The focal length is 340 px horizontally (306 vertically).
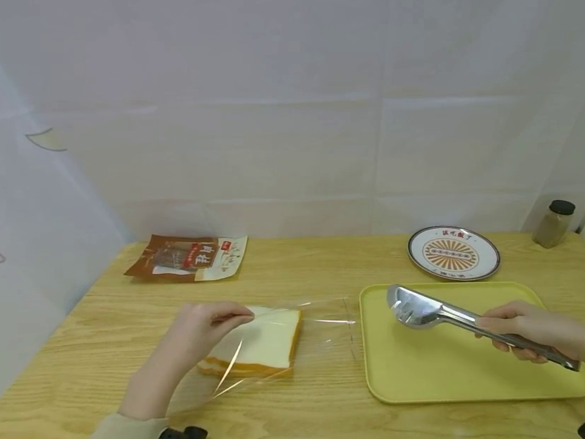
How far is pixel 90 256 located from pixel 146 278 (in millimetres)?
105

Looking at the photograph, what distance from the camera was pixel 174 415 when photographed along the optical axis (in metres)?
0.438

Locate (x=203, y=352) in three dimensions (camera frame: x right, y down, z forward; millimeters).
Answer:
(-101, 172, 407)

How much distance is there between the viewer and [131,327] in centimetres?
55.7

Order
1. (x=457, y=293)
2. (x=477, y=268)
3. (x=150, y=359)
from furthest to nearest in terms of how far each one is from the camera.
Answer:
(x=477, y=268)
(x=457, y=293)
(x=150, y=359)

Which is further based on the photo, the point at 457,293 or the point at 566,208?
the point at 566,208

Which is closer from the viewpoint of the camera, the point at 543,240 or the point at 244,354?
the point at 244,354

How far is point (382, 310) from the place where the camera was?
522mm

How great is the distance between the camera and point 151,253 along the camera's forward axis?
27.61 inches

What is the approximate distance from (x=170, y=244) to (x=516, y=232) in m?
0.728

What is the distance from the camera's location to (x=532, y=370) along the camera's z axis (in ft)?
1.352

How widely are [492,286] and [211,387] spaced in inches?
18.69

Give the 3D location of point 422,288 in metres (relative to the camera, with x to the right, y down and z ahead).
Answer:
(0.223, 0.130, 0.545)

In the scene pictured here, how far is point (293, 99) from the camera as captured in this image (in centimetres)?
52.0

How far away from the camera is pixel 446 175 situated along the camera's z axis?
59.6 centimetres

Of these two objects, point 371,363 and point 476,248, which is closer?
point 371,363

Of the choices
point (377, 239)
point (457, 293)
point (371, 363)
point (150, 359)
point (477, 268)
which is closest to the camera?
point (150, 359)

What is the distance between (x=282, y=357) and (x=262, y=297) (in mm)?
144

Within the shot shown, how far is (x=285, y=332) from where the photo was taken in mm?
485

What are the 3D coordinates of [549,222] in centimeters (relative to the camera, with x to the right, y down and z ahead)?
(51.5, 0.6, 60.6)

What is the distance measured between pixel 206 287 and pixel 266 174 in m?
0.247

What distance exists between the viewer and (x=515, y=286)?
20.98 inches

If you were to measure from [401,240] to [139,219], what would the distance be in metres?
0.527
